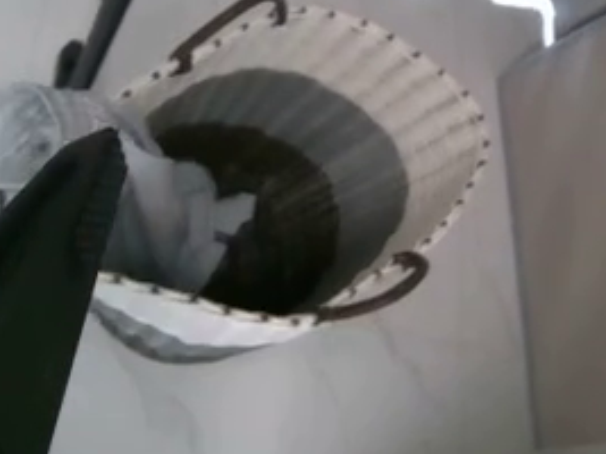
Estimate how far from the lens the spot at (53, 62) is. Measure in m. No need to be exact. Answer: 1.2
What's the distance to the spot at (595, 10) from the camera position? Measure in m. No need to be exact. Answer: 1.6
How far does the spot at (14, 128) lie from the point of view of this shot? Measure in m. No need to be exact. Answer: 0.6
